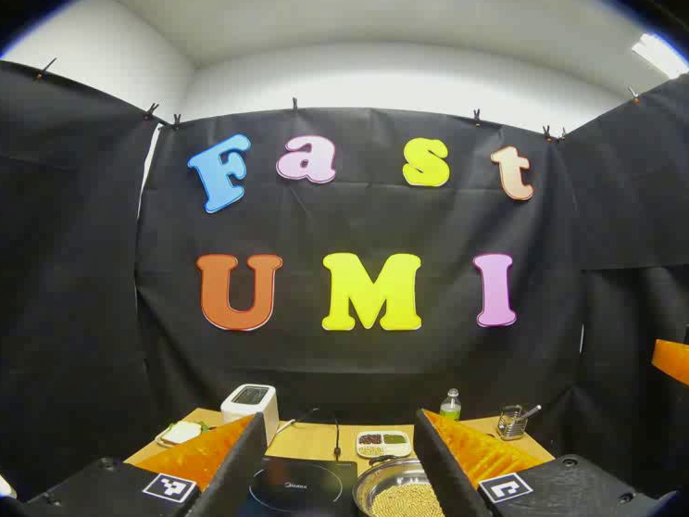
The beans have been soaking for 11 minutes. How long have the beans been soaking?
11 minutes.
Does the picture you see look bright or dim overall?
Fairly bright and evenly lit.
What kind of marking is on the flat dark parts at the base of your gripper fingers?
Each has a square black-and-white marker, like a simple printed code.
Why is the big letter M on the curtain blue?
The letter M isn't blue; it's yellow.
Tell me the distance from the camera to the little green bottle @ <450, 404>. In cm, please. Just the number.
64.4
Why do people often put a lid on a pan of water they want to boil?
A lid keeps the heat in, so the water boils sooner.
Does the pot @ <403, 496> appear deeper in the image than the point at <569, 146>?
no
